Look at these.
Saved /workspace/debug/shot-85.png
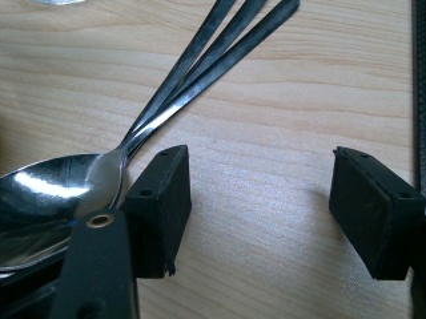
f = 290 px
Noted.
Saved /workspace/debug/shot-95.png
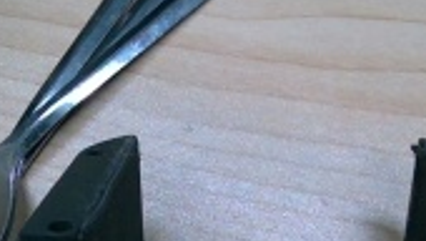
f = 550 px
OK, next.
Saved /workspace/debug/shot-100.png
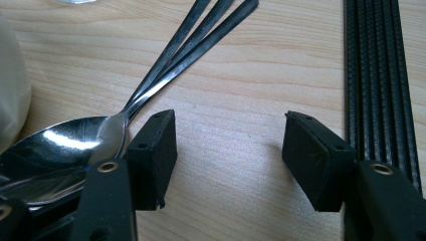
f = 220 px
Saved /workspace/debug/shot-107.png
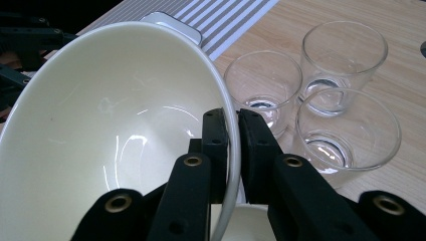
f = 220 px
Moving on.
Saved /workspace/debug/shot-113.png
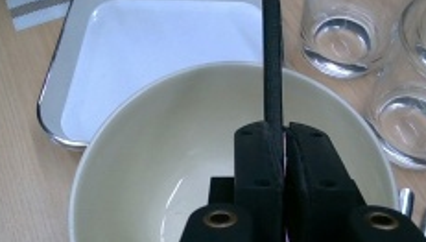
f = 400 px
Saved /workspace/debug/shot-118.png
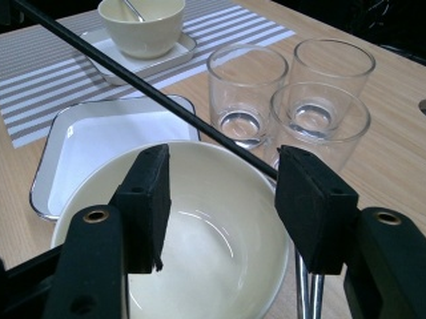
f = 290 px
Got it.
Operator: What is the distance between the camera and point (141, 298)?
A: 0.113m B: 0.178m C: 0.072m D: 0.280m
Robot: B
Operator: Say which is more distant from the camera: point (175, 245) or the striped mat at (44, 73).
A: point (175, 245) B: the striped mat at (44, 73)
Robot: B
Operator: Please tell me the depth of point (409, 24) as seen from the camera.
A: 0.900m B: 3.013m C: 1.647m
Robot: C
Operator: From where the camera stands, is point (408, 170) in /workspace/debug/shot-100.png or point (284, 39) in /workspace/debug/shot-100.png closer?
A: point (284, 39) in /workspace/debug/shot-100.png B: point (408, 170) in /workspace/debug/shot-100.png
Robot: B
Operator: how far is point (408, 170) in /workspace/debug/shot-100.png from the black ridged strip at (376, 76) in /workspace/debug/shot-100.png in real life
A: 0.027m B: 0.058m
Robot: B
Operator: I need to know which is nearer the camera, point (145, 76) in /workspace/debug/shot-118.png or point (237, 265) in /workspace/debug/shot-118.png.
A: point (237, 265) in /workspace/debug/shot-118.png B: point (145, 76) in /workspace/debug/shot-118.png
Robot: A
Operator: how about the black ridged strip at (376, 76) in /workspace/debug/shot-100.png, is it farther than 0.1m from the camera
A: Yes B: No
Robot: A
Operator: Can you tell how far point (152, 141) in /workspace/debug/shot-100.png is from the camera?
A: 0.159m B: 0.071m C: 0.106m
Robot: B
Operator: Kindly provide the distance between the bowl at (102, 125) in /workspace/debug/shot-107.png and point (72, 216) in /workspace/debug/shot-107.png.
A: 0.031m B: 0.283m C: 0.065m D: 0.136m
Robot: C
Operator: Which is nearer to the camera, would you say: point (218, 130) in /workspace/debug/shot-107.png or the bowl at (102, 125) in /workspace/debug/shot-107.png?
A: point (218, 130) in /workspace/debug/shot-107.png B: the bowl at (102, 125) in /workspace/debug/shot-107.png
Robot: A
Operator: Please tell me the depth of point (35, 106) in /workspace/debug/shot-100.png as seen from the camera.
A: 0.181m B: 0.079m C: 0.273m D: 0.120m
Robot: D
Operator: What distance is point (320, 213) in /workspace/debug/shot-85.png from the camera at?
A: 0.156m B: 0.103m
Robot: B
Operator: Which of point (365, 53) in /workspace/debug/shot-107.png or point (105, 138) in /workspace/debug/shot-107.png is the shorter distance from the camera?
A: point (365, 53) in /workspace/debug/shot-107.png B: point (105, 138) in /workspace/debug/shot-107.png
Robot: B
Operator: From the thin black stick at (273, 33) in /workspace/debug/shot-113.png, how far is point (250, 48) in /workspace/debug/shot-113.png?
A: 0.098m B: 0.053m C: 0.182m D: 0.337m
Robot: C
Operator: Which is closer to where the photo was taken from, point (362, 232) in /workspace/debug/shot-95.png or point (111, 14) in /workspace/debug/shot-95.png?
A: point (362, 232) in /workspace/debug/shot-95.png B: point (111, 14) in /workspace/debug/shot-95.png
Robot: A
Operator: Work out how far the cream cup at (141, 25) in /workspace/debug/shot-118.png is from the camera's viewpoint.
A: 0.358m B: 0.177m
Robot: A
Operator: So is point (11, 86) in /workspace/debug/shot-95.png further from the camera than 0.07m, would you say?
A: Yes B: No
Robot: A
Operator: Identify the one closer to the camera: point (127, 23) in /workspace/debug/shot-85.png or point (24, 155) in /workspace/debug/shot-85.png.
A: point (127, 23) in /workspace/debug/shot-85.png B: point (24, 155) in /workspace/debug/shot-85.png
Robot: B
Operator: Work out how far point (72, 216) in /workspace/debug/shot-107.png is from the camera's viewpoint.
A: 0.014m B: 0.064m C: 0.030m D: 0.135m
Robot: D
